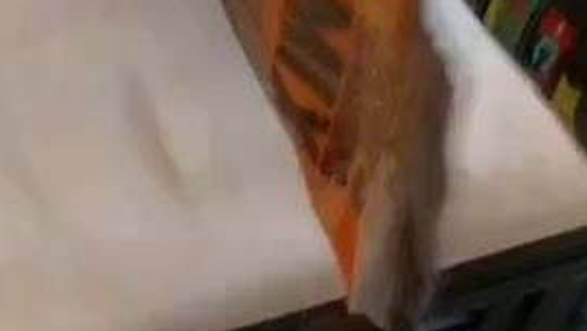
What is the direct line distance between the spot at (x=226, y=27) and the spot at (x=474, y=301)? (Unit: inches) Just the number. 5.0
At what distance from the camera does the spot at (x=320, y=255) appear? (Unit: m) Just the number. 0.231
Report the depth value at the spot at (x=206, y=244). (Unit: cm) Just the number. 22.1
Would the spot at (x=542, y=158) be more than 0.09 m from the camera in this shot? Yep
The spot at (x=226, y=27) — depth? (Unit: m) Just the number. 0.179
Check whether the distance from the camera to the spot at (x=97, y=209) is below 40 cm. Yep
